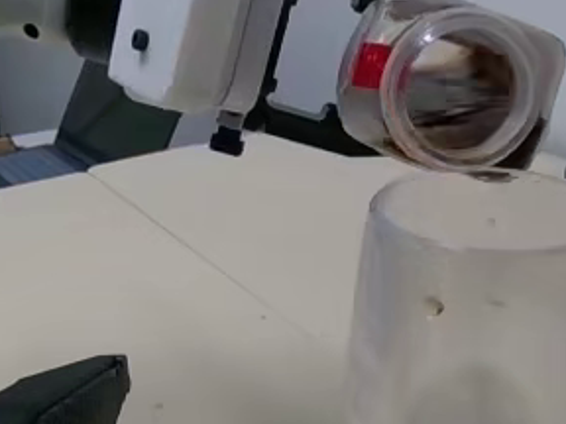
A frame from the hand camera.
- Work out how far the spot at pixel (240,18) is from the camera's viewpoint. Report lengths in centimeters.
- 23.4 centimeters
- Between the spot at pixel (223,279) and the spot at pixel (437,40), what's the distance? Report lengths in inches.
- 13.4 inches
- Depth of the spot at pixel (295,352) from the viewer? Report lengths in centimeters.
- 43.7 centimeters
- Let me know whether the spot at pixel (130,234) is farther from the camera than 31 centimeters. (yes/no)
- yes
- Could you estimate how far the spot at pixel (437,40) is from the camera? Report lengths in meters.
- 0.211 meters
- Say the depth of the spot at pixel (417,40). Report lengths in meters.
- 0.211 meters
